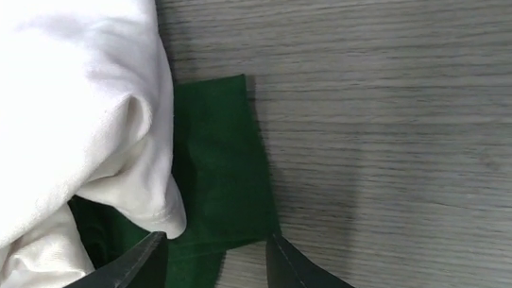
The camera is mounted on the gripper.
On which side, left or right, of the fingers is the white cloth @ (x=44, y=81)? Easy: left.
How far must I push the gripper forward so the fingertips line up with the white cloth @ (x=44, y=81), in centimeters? Approx. 3.5 centimeters.
